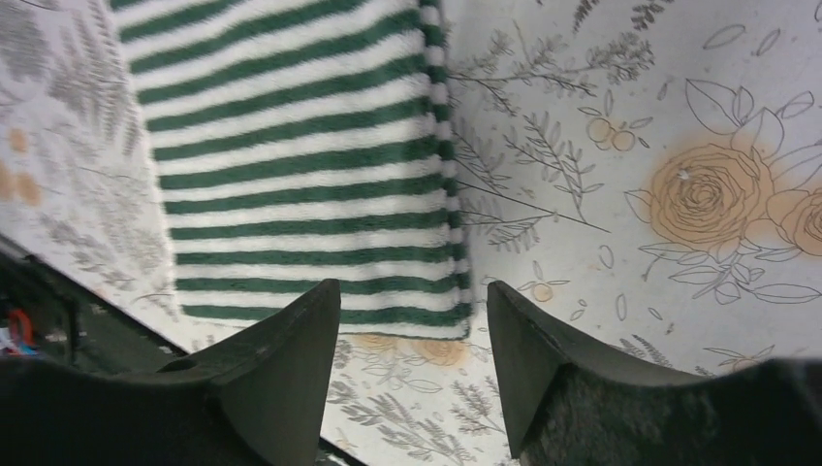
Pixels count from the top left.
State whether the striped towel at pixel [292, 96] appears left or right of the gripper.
left

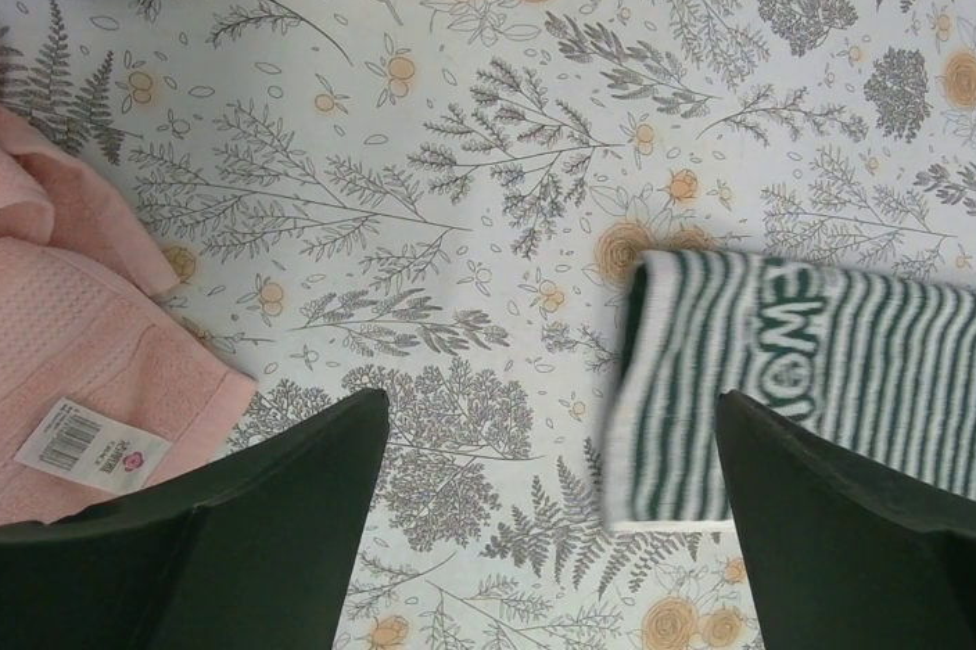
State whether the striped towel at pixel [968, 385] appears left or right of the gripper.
right

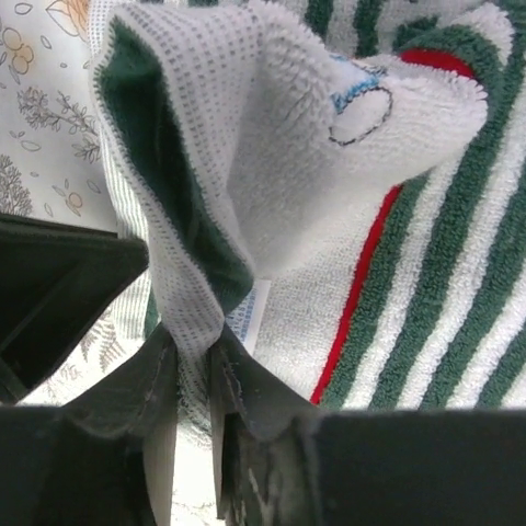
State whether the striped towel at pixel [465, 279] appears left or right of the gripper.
right

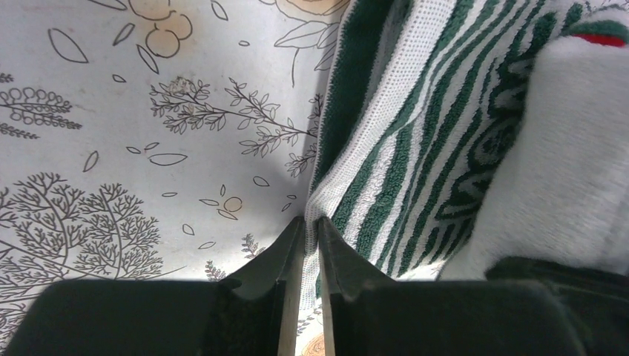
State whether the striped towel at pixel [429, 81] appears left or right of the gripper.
right

